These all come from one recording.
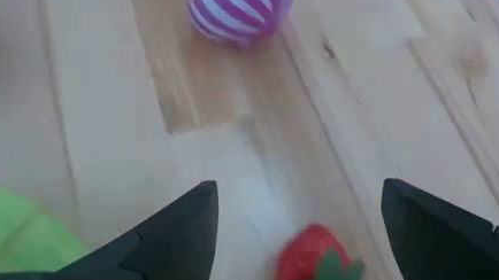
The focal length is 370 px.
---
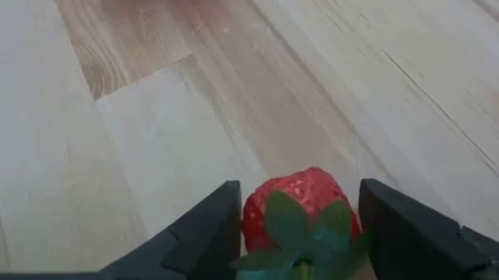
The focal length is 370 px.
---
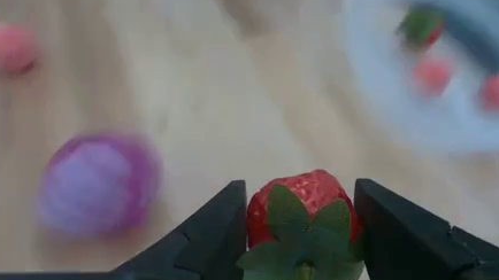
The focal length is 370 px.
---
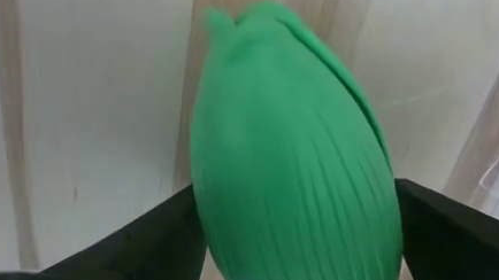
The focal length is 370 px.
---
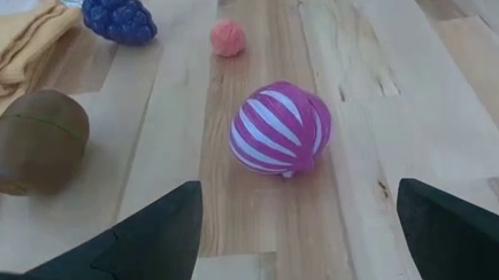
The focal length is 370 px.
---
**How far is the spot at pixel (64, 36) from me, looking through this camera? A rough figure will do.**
around 14 inches

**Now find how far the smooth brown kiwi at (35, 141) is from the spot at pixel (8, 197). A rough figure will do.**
around 2 inches

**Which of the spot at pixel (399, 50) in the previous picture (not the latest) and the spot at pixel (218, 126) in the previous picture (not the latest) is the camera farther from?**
the spot at pixel (399, 50) in the previous picture (not the latest)

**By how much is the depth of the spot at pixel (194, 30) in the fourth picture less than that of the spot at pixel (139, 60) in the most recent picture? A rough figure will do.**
9 inches

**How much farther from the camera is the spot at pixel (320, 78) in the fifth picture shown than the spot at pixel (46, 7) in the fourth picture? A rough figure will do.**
7 inches

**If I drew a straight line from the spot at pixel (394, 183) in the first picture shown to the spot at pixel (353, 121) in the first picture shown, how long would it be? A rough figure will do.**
around 4 inches

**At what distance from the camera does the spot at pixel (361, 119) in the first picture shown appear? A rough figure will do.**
around 8 inches

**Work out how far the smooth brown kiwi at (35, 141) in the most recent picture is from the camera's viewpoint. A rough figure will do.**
around 8 inches

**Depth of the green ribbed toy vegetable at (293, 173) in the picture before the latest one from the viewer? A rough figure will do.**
around 3 inches

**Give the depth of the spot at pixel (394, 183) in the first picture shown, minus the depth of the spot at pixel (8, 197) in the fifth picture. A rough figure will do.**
-5 inches

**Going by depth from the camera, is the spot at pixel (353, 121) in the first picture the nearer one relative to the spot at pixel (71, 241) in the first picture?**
no

